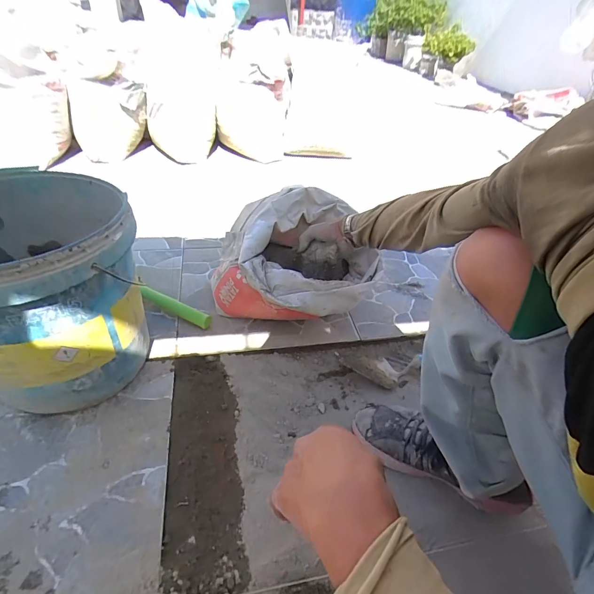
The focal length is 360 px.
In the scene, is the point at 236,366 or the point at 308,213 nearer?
the point at 236,366

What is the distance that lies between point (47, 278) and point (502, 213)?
20.10 inches

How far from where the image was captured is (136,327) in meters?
0.65

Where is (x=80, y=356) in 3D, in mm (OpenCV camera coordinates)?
(-340, 94, 560)

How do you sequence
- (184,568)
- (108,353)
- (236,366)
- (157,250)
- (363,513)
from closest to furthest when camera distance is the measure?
(363,513)
(184,568)
(108,353)
(236,366)
(157,250)

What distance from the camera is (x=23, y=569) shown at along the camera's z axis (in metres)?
0.47

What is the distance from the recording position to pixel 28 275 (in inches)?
17.02

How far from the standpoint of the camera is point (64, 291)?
0.48 metres

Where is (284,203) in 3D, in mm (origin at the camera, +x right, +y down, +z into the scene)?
(-29, -206, 791)

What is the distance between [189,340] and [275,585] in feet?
1.54

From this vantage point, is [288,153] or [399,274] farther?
[288,153]

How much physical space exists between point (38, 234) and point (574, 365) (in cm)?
81.2

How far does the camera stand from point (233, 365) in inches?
29.58

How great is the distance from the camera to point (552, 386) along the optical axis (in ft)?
1.05

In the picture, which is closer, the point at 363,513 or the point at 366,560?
the point at 366,560

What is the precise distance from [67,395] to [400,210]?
0.62 metres

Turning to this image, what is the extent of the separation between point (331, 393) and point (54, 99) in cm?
137.4

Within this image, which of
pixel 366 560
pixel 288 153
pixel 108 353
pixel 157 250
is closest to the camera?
pixel 366 560

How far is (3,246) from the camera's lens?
64.9 centimetres

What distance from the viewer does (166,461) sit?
0.58m

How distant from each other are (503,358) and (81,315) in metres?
0.54

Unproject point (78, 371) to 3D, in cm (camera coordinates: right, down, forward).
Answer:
(-35.3, 12.1, 57.6)

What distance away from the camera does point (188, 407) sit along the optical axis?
26.22 inches
